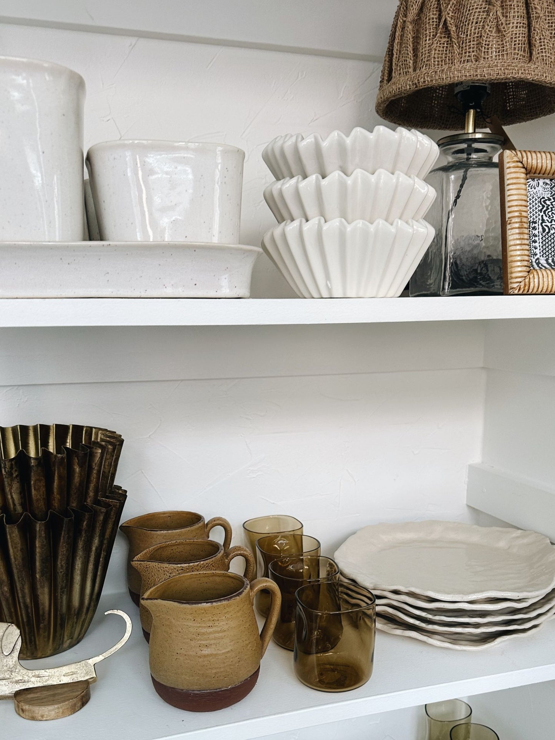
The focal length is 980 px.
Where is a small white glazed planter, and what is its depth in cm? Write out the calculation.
Pixel: (166, 191)
Endpoints: (91, 185), (241, 197)
Apparent span = sqrt((241 - 91)**2 + (197 - 185)**2) = 150 px
Actual span ~ 14.0 cm
Depth = focal length * actual span / apparent span = 980 * 14.0 / 150 = 91.5 cm
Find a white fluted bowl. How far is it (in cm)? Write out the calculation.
Pixel: (352, 152)
Endpoints: (262, 157), (438, 149)
Apparent span = sqrt((438 - 262)**2 + (157 - 149)**2) = 176 px
Actual span ~ 17.3 cm
Depth = focal length * actual span / apparent span = 980 * 17.3 / 176 = 96.3 cm
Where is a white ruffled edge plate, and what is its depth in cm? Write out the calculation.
Pixel: (451, 642)
Endpoints: (376, 628), (539, 630)
Apparent span = sqrt((539 - 376)**2 + (630 - 628)**2) = 163 px
Actual span ~ 17.6 cm
Depth = focal length * actual span / apparent span = 980 * 17.6 / 163 = 105.8 cm
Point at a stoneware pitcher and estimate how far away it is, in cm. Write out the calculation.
Pixel: (206, 638)
Endpoints: (186, 709), (227, 573)
Apparent span = sqrt((227 - 186)**2 + (709 - 573)**2) = 142 px
Actual span ~ 13.6 cm
Depth = focal length * actual span / apparent span = 980 * 13.6 / 142 = 93.9 cm
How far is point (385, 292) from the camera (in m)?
0.987
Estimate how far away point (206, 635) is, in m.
0.918
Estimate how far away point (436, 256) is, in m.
1.089
